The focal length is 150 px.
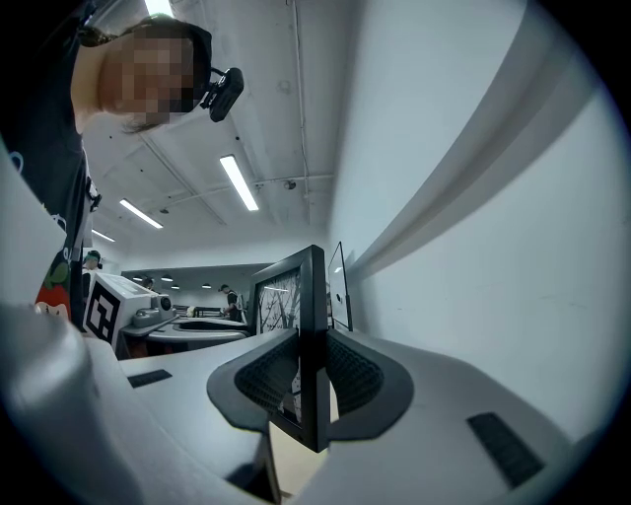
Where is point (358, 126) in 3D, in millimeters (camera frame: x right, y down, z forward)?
(368, -1042, 988)

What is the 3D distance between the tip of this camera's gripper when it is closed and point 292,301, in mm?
20

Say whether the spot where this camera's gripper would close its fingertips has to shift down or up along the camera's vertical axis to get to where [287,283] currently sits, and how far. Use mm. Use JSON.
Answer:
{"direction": "up", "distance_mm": 26}

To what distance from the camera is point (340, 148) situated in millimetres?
1593

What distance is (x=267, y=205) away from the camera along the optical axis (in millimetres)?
3039

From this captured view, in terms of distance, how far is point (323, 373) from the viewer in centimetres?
9.4

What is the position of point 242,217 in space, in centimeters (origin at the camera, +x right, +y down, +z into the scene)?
(-177.7, -86.1, 341.0)

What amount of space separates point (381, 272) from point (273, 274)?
4.196 ft

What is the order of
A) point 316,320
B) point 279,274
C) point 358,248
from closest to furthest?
point 316,320 < point 279,274 < point 358,248

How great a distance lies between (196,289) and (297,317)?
5.519m

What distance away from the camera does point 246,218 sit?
3478 millimetres

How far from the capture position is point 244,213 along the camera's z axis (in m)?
3.265

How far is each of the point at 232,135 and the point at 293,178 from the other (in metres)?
1.089

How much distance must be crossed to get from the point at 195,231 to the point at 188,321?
438.7 centimetres

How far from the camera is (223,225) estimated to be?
3438mm

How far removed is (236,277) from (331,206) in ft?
11.384

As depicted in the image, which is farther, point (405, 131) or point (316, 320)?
point (405, 131)

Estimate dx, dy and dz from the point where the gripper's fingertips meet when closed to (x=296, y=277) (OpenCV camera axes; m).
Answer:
(-0.008, -0.032, 0.014)

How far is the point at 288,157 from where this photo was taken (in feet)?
6.576

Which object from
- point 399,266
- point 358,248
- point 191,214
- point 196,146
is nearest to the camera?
point 399,266

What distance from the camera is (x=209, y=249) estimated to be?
324.6 cm

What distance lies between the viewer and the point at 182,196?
2.453 metres

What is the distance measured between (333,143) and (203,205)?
2798 millimetres

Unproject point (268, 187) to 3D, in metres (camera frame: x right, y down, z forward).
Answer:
(-0.825, -1.174, 2.519)

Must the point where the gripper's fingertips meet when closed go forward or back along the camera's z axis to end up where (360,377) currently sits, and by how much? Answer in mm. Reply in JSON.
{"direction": "back", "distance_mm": 42}

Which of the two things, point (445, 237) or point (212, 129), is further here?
point (212, 129)

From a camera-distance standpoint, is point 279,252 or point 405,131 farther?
point 279,252
